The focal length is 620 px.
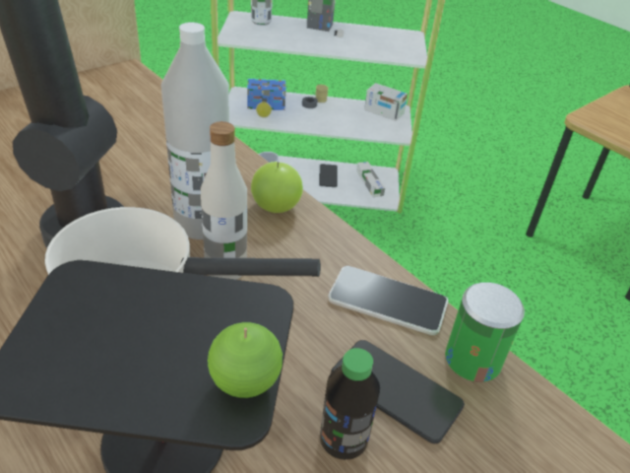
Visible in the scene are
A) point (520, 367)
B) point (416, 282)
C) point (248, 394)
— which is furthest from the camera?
point (416, 282)

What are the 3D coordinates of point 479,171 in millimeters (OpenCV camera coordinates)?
(650, -254, 2437)

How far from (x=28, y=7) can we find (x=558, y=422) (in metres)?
0.773

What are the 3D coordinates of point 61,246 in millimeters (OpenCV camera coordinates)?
(-323, 13, 804)

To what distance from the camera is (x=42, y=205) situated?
984mm

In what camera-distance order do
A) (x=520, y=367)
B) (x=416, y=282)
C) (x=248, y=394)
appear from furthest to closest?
(x=416, y=282) > (x=520, y=367) > (x=248, y=394)

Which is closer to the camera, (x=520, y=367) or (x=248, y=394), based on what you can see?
(x=248, y=394)

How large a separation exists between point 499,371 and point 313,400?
0.237m

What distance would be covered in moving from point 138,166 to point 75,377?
0.599m

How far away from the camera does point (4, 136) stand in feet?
3.685

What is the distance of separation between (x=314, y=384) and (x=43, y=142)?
0.448 metres

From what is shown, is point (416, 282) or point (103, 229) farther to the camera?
point (416, 282)

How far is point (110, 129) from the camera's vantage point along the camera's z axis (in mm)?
852

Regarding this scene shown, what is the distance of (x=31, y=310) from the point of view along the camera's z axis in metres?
0.600

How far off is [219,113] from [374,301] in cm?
33.0

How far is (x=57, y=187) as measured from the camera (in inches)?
32.41

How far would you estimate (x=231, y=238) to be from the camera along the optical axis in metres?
0.837

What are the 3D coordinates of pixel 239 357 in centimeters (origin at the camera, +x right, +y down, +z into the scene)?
(-6.1, 9.8, 50.7)

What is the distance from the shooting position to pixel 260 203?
982 millimetres

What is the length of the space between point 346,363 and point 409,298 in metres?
0.280

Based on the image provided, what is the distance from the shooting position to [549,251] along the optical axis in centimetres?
209.2

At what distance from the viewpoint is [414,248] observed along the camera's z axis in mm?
2054
